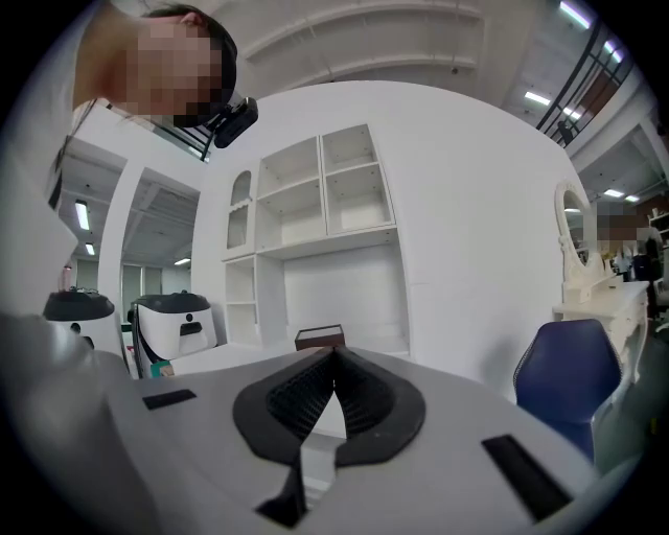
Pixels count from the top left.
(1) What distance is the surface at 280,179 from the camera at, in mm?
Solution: 1028 mm.
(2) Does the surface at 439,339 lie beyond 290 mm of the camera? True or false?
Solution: True.
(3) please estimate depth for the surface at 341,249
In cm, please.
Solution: 84.2 cm.
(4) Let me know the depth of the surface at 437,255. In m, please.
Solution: 0.718 m.
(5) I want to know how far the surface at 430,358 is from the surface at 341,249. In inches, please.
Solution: 29.6 in.
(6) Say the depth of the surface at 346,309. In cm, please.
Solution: 83.8 cm.
